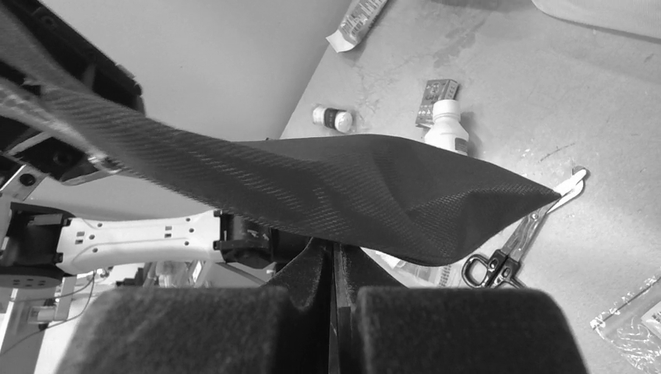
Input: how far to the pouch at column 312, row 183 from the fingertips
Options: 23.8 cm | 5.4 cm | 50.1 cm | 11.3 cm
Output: 5.4 cm
